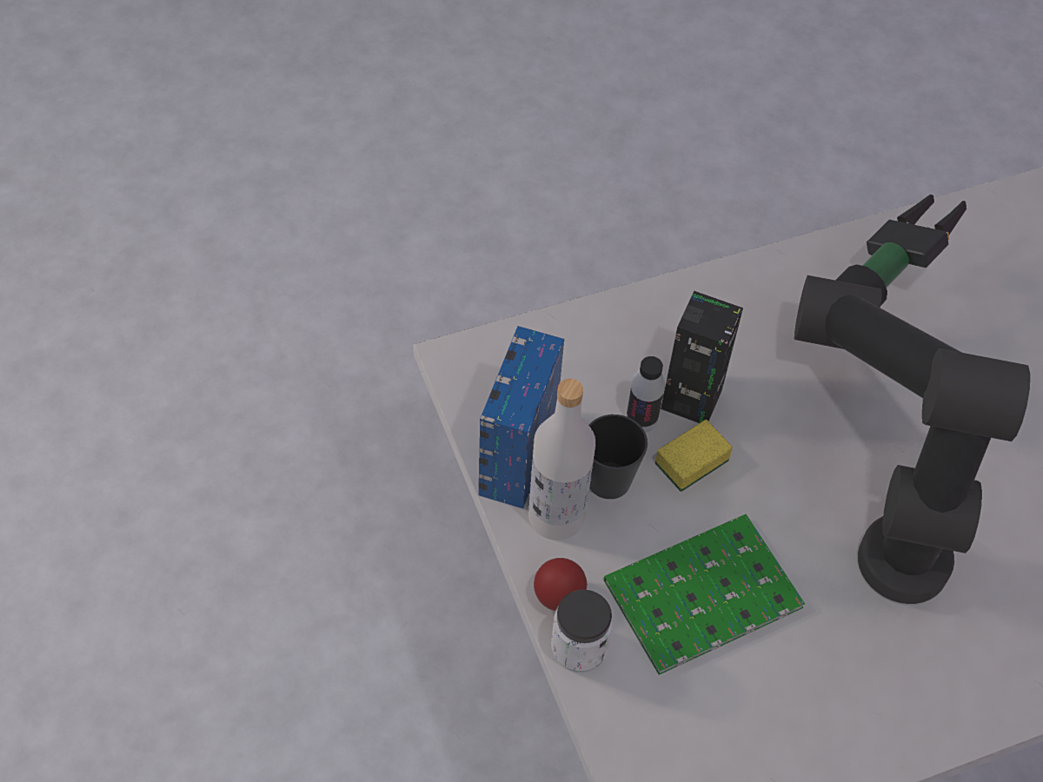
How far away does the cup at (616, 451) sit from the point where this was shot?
2.04 m
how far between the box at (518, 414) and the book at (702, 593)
0.34 m
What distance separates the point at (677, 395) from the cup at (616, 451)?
0.12 m
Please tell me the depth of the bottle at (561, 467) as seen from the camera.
1.84 m
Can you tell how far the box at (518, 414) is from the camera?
1.88 m
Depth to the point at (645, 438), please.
1.97 m
